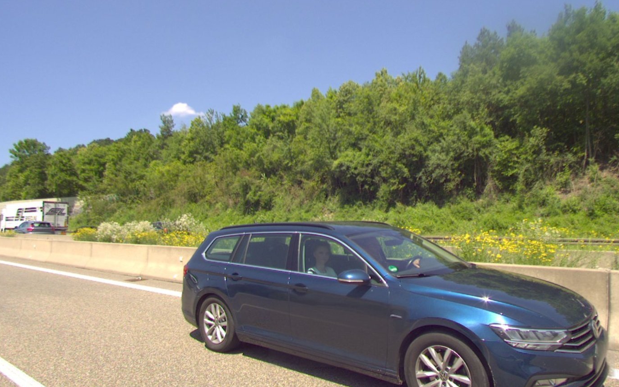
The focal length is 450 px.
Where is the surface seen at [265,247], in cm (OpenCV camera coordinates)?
(-49, 60, 511)

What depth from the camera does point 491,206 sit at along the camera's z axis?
109ft

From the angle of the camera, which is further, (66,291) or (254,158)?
(254,158)

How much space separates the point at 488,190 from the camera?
1300 inches

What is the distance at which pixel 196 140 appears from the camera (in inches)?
2818

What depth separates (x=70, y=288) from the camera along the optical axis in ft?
33.6

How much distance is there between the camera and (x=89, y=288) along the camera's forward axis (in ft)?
33.6

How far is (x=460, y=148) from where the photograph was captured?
34085 millimetres

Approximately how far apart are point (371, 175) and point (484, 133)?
10.4 metres

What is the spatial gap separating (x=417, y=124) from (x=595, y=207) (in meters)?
15.3

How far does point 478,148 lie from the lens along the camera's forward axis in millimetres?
33638

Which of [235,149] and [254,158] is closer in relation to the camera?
[254,158]

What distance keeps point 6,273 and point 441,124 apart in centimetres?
3351

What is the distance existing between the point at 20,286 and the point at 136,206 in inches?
2649

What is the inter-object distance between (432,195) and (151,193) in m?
47.4

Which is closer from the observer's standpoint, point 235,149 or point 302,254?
point 302,254

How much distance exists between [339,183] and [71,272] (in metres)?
34.5

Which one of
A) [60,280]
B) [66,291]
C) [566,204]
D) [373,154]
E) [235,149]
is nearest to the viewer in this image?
[66,291]

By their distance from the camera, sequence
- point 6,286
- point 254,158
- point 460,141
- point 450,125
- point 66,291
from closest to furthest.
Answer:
point 66,291
point 6,286
point 460,141
point 450,125
point 254,158

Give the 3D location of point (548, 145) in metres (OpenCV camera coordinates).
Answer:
(18.14, -3.55, 33.77)

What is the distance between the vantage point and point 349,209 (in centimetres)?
4205

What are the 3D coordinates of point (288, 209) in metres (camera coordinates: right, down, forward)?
(-2.12, 1.64, 46.56)

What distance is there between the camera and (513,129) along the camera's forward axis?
37636 mm
